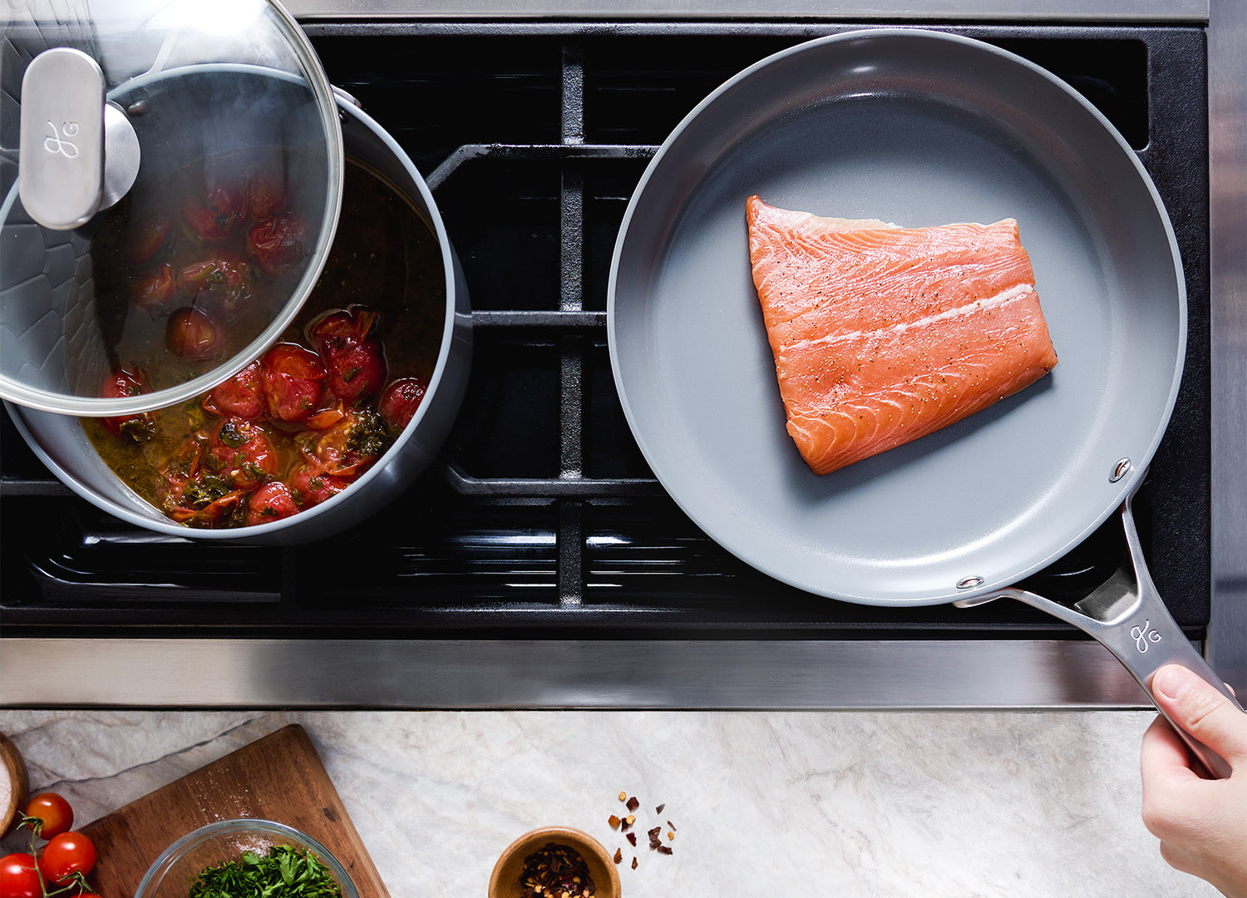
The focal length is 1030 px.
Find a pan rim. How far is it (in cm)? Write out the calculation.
Position in the image: (661, 466)
Endpoints: (641, 181), (1145, 471)
Size in the image = √((1145 - 641)² + (471 - 181)²) = 581 px
Real size ≈ 27.2 cm
Distance = focal length × real size / size in the image = 1030 × 27.2 / 581 = 48.2 cm
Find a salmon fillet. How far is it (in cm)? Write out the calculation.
Position in the image: (890, 326)
Endpoints: (763, 318), (1050, 338)
Size in the image = √((1050 - 763)² + (338 - 318)²) = 288 px
Real size ≈ 13.9 cm
Distance = focal length × real size / size in the image = 1030 × 13.9 / 288 = 49.7 cm
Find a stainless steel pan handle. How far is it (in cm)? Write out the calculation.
Position in the image: (1134, 631)
Endpoints: (1099, 589), (1229, 773)
Size in the image = √((1229 - 1099)² + (773 - 589)²) = 225 px
Real size ≈ 10.3 cm
Distance = focal length × real size / size in the image = 1030 × 10.3 / 225 = 47.2 cm
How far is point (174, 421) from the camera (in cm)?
47.6
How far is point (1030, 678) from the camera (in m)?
0.509
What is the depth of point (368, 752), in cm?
56.6
